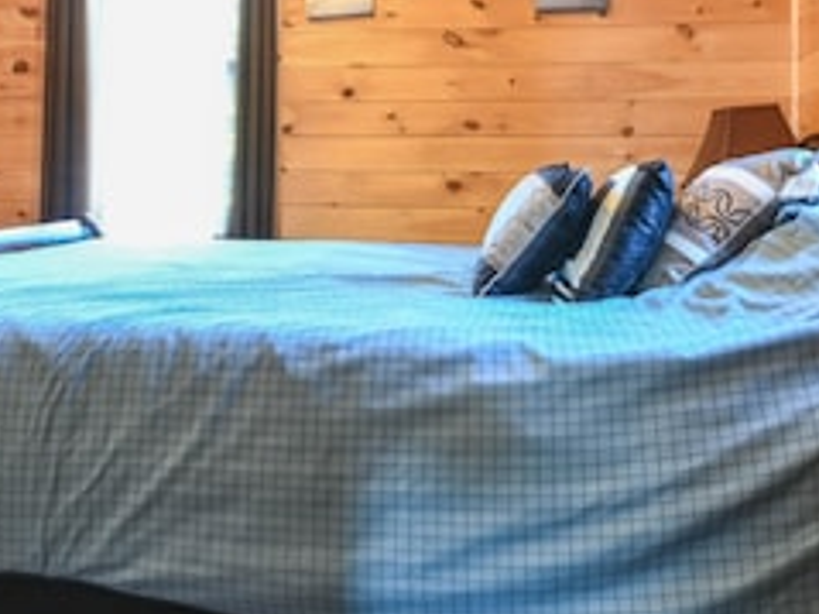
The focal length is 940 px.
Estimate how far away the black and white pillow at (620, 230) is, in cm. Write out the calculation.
Edge pixels: (664, 161), (585, 301)
True span ≈ 27.6 cm
Span in the image = √((664 - 585)² + (301 - 161)²) = 161 px
Distance from the camera = focal length · true span / span in the image = 940 · 27.6 / 161 = 161.1 cm
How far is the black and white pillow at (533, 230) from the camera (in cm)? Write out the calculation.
Edge pixels: (563, 163), (510, 296)
True span ≈ 25.9 cm
Span in the image = √((563 - 510)² + (296 - 163)²) = 143 px
Distance from the camera = focal length · true span / span in the image = 940 · 25.9 / 143 = 170.3 cm
